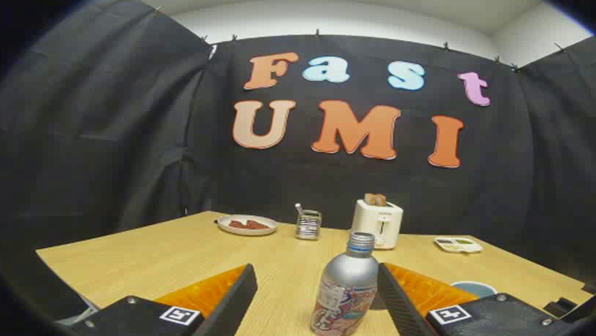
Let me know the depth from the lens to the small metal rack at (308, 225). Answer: The depth is 69.2 cm.
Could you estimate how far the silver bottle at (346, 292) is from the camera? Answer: It's about 20.0 cm away.
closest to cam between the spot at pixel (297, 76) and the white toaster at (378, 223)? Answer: The white toaster at (378, 223), it seems.
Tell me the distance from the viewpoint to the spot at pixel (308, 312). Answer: Its depth is about 28.7 cm.
